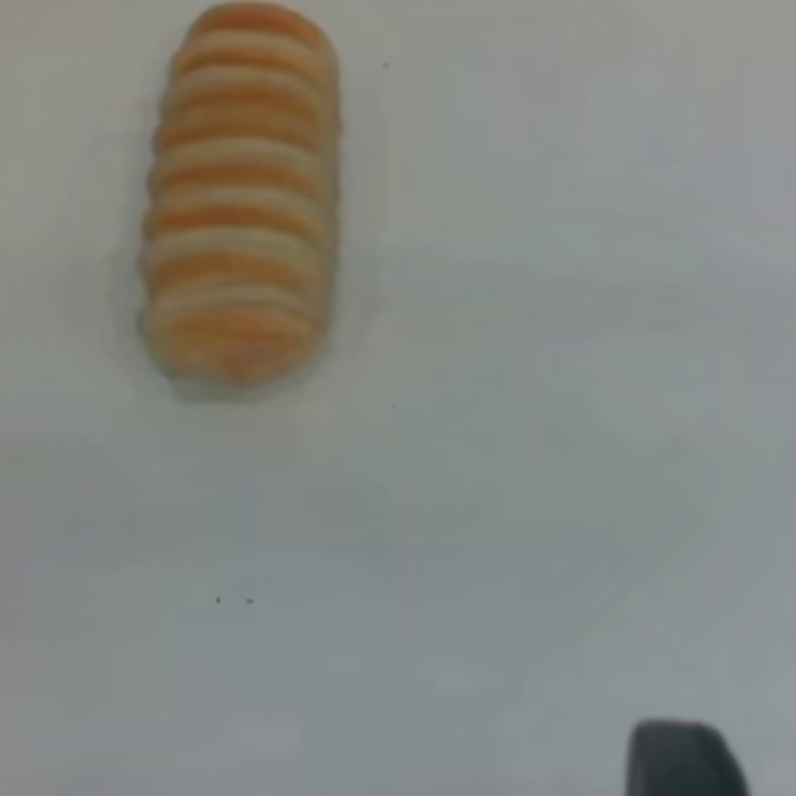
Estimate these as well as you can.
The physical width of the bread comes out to 65 mm.
